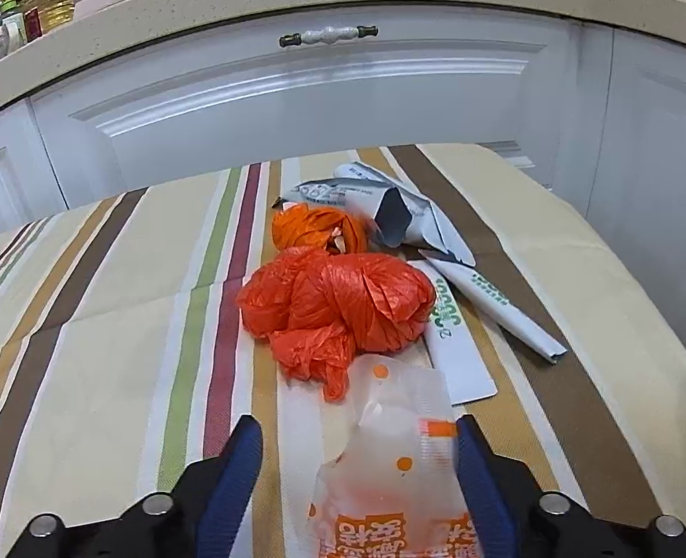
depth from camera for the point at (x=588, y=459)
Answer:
125 millimetres
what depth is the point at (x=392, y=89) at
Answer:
509 millimetres
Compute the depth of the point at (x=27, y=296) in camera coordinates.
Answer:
266 millimetres
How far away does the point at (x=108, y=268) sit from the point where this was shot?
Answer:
278 millimetres
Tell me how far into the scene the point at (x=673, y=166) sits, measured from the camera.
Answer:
417 millimetres
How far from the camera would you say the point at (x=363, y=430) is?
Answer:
109 millimetres
